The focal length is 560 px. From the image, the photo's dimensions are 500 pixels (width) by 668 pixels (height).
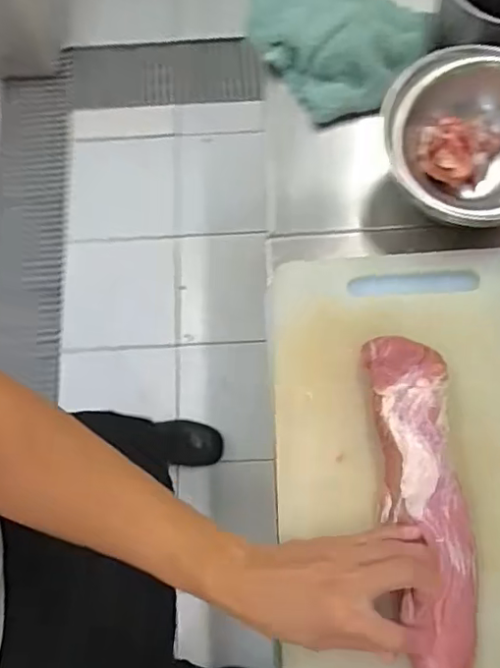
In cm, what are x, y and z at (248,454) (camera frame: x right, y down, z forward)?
(-0.2, 32.7, 147.9)

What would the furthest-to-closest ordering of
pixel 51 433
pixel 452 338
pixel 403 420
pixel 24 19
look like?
pixel 24 19 → pixel 452 338 → pixel 403 420 → pixel 51 433

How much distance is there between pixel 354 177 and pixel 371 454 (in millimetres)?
1379

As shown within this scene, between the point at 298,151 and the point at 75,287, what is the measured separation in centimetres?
74.2

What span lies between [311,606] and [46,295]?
1402mm

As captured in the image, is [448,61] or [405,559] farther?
[448,61]

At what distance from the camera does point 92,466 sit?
383 millimetres

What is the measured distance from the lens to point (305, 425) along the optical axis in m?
0.49

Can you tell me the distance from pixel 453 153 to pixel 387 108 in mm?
82

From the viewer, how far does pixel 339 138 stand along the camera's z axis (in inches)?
65.08

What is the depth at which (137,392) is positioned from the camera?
1.53m

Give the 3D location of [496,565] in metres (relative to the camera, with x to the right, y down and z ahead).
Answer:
(0.211, 0.198, 0.441)

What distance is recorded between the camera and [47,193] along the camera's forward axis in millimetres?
1729

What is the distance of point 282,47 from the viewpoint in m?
0.64

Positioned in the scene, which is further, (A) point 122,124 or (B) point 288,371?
(A) point 122,124

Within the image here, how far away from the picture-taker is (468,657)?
38.0cm

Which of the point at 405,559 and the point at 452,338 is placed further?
the point at 452,338

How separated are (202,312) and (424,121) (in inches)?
40.83

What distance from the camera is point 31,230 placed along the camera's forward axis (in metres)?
1.68

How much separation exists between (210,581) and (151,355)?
1.15 m

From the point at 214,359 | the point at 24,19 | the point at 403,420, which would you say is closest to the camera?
the point at 403,420

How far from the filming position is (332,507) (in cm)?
49.3

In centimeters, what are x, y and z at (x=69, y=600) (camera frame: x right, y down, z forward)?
(-19.2, 28.8, 59.4)
